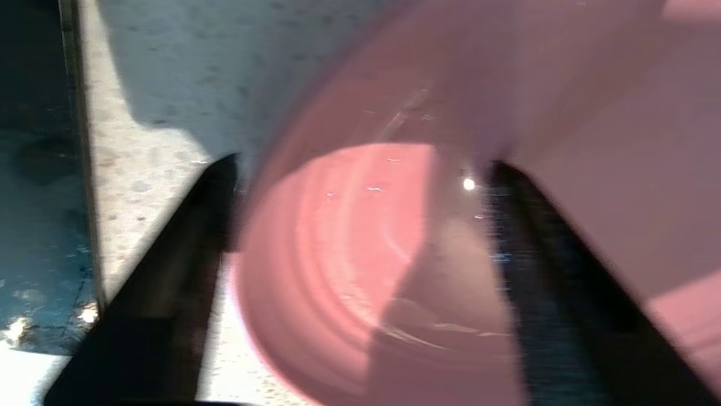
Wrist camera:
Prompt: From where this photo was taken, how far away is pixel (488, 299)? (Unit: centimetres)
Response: Roughly 16.4 cm.

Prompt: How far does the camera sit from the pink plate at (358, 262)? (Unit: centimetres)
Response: Roughly 14.1 cm.

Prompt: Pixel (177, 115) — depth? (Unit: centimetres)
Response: Roughly 10.9 cm.

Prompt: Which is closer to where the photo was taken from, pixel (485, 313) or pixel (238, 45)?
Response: Pixel (238, 45).

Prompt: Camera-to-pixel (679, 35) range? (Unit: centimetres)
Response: Roughly 10.4 cm.

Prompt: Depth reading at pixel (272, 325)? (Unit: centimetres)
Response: Roughly 13.3 cm.

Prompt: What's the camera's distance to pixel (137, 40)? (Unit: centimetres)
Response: Roughly 9.6 cm.

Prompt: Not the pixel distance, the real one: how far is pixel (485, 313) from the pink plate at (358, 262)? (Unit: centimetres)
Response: Roughly 5.4 cm.

